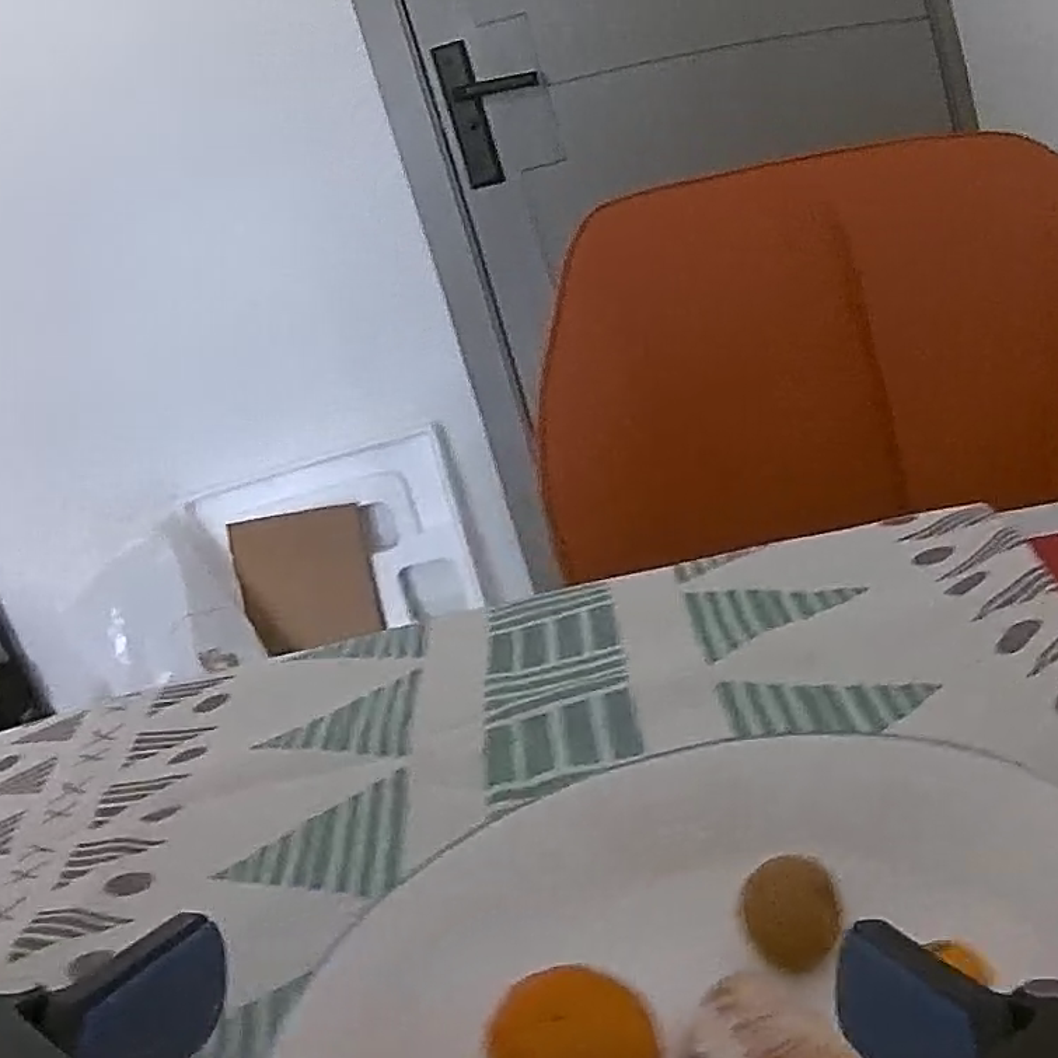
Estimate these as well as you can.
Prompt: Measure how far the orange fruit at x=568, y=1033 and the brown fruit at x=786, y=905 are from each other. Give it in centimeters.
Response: 6.1 cm

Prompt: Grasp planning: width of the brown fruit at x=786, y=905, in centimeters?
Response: 2.4 cm

